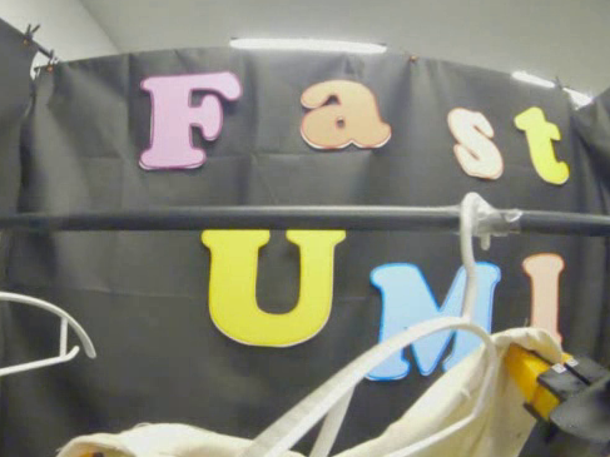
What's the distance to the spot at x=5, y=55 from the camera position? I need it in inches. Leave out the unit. 34.3
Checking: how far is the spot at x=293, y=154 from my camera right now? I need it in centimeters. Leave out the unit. 103.1
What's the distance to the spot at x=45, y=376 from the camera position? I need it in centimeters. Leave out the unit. 78.9
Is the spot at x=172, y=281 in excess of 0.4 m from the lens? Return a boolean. True
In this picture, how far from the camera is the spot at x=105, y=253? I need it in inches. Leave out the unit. 35.1
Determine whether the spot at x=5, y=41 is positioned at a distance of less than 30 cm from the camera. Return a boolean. False
